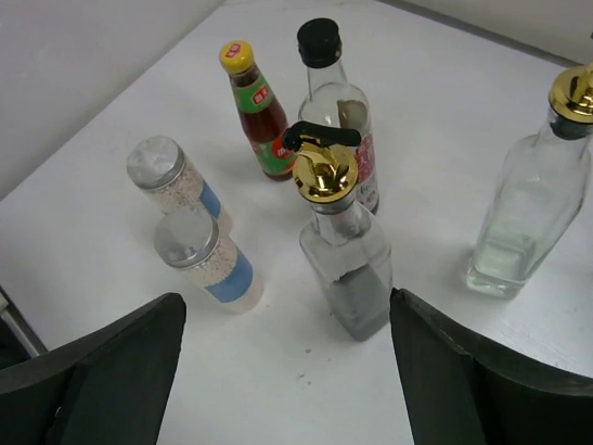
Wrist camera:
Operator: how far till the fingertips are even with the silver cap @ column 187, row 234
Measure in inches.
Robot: 6.5
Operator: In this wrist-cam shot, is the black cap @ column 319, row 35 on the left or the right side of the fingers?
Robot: right
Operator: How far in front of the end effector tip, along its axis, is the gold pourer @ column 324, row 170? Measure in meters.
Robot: 0.090
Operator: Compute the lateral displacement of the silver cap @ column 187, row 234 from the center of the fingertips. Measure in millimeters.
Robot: left: 93
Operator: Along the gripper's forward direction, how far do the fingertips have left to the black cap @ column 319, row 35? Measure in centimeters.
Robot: 22.9
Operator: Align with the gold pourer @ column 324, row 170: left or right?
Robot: right
